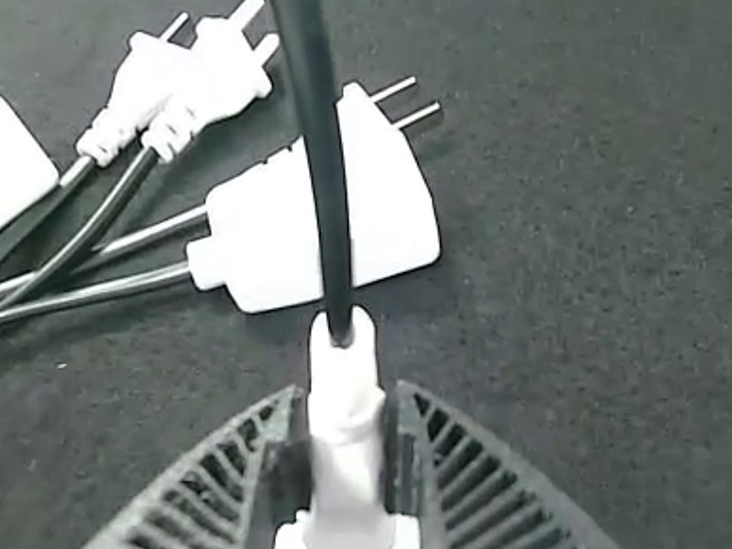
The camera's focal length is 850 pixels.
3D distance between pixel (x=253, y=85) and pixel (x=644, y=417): 12.8 centimetres.
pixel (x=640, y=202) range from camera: 20.1 centimetres.
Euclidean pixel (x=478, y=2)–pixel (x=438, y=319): 11.0 centimetres.
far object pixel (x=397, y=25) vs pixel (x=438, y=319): Pixel (x=397, y=25).
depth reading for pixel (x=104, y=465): 17.7 centimetres.
